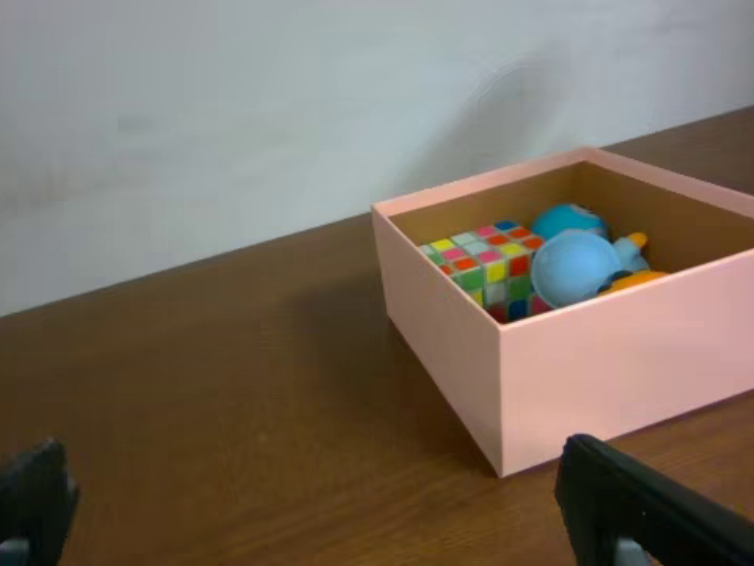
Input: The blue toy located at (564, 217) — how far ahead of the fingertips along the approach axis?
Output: 11.9 inches
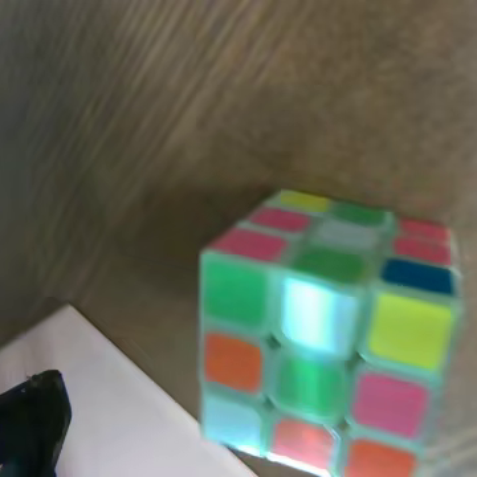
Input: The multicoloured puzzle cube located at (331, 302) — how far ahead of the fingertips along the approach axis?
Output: 0.2 inches
